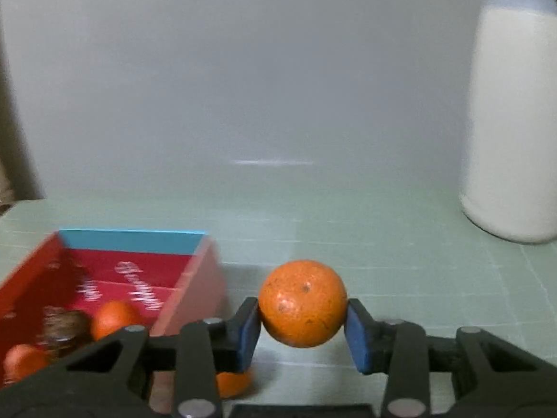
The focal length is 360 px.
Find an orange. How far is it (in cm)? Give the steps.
Pixel: (302, 298)
Opposite edges: (259, 303), (346, 303)
Apparent size = 346 − 259 = 87 px
Actual size ≈ 3.3 cm
Distance = focal length × actual size / apparent size = 360 × 3.3 / 87 = 13.7 cm
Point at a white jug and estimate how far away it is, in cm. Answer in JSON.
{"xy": [536, 73], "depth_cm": 21.8}
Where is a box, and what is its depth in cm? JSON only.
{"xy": [169, 272], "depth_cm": 27.3}
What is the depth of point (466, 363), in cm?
7.3
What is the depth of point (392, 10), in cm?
33.0
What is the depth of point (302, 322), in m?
0.124
